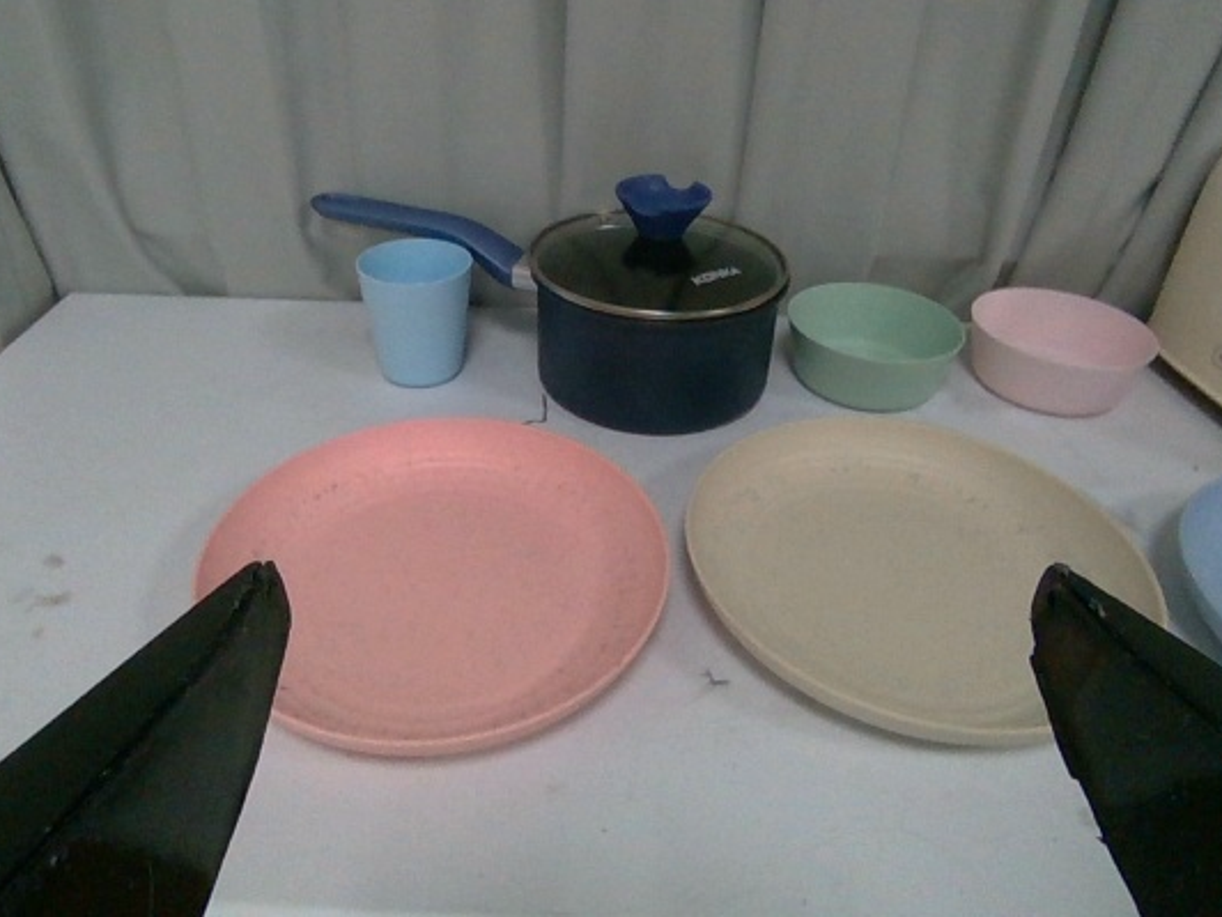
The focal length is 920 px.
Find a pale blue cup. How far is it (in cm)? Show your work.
Position in the image: (412, 279)
Edge pixels: (414, 240), (414, 384)
Apparent size = 384 − 240 = 144 px
Real size ≈ 10.0 cm
Distance = focal length × real size ÷ apparent size = 920 × 10.0 ÷ 144 = 63.9 cm
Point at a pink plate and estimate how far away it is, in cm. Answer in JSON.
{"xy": [474, 566], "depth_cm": 46.9}
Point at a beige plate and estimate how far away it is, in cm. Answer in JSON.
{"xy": [871, 555], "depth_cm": 48.1}
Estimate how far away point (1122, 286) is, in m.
0.699
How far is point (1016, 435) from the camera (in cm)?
59.2
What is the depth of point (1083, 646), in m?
0.090
